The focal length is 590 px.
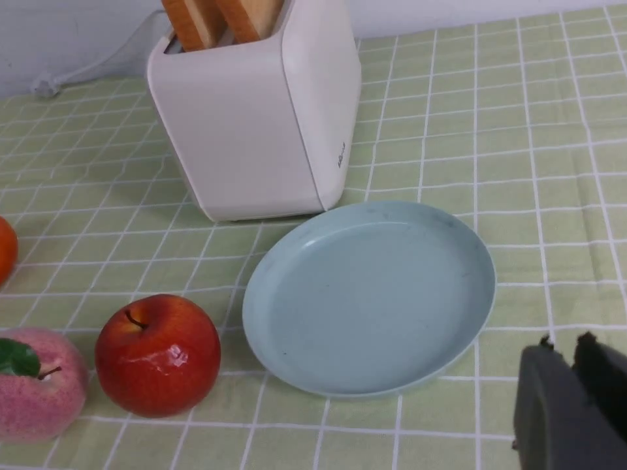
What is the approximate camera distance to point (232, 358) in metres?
0.438

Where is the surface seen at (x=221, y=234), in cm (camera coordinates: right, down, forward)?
(-8.5, 0.0, 55.0)

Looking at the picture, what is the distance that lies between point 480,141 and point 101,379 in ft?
1.248

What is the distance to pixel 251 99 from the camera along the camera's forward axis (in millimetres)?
437

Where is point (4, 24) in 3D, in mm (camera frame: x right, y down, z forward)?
(-450, -307, 886)

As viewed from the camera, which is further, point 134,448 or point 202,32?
point 202,32

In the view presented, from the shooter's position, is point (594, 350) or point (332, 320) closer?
point (594, 350)

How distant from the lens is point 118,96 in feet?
2.734

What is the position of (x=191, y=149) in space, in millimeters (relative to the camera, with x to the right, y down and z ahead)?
(-96, -68, 474)

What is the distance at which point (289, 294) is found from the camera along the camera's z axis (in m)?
0.466

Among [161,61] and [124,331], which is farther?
[161,61]

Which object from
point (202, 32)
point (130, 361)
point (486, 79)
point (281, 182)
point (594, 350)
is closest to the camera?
point (594, 350)

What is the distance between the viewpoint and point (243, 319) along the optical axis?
0.434m

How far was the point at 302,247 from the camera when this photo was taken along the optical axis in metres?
0.493

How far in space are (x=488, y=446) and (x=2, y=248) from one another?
1.511ft

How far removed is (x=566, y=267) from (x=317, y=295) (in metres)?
0.183

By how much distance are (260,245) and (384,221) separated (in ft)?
0.370

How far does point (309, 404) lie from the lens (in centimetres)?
39.2

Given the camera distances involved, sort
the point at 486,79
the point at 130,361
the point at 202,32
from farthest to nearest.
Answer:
the point at 486,79, the point at 202,32, the point at 130,361

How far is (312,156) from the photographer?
46.5 cm

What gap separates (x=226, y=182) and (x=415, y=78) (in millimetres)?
286

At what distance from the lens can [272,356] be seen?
42.1 centimetres

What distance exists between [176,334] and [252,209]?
160 mm
